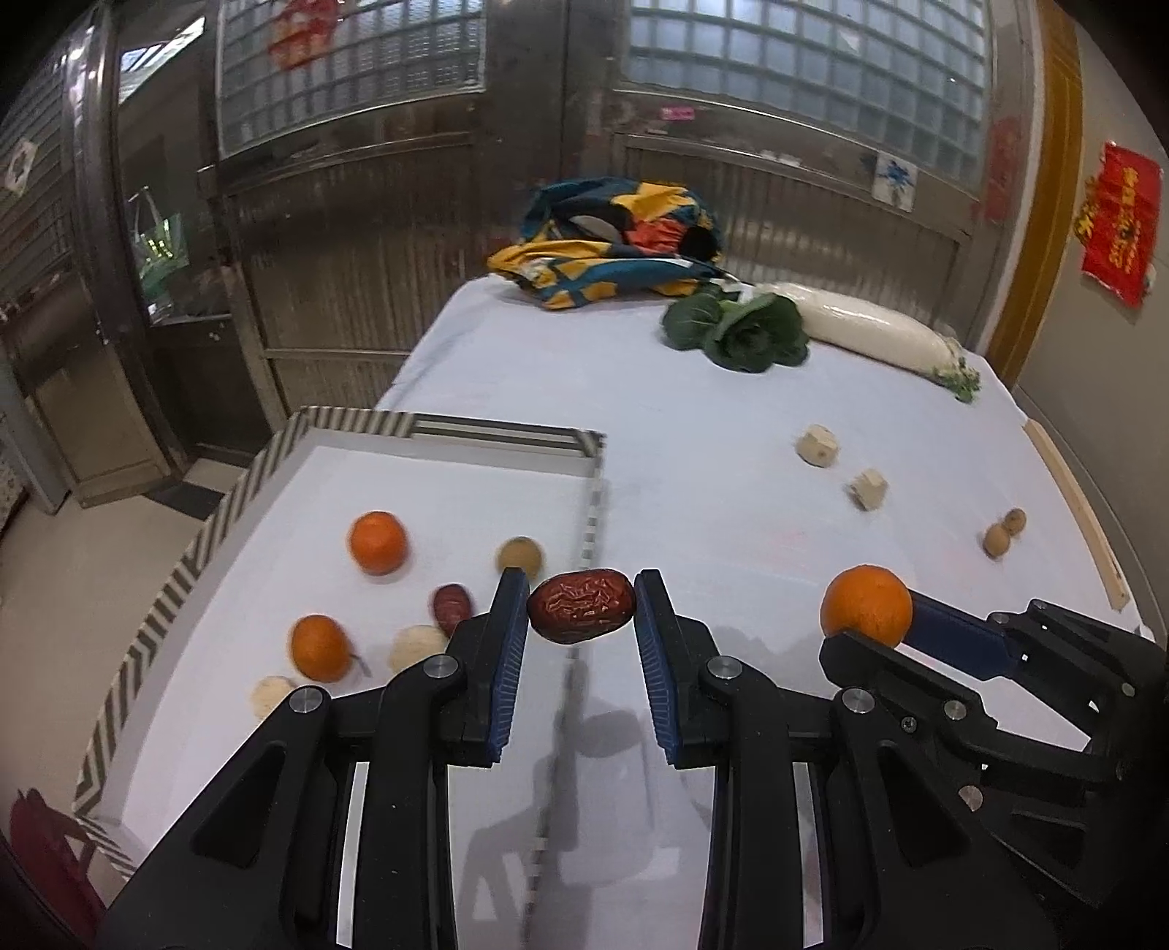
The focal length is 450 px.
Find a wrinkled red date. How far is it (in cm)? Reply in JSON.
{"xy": [582, 605], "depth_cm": 11.0}
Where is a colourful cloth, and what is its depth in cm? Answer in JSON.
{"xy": [606, 229], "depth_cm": 56.4}
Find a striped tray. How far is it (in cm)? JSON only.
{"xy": [517, 466], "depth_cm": 29.6}
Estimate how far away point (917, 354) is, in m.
0.444
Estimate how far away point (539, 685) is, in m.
0.193
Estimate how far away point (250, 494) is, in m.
0.239
